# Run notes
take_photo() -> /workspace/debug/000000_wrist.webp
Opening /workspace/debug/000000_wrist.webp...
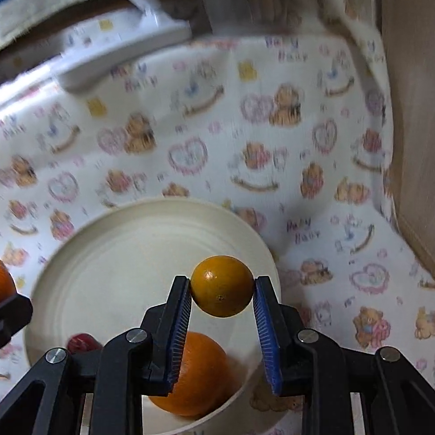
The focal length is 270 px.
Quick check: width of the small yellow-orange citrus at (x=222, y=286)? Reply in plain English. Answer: In reality, the small yellow-orange citrus at (x=222, y=286) is 2.7 centimeters wide.
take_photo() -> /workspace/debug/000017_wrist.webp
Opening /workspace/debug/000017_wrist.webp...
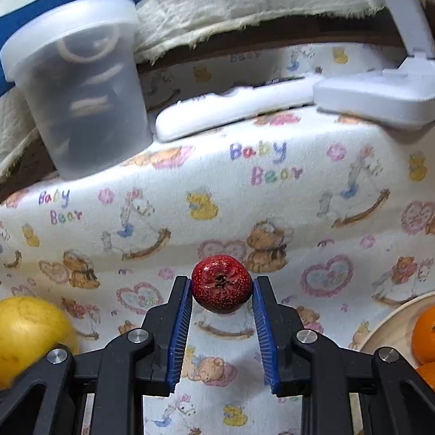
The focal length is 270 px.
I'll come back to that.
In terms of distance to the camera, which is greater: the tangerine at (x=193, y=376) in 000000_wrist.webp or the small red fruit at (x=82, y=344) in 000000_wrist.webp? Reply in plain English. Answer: Between the tangerine at (x=193, y=376) in 000000_wrist.webp and the small red fruit at (x=82, y=344) in 000000_wrist.webp, the one lying at greater depth is the small red fruit.
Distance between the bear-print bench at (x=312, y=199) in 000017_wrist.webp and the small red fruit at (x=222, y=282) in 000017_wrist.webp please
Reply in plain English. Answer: Going straight from the bear-print bench at (x=312, y=199) in 000017_wrist.webp to the small red fruit at (x=222, y=282) in 000017_wrist.webp covers 7.1 centimeters.
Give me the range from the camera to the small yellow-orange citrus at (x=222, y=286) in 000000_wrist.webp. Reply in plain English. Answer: Along the camera's viewing axis, the small yellow-orange citrus at (x=222, y=286) in 000000_wrist.webp is 11.0 centimeters out.
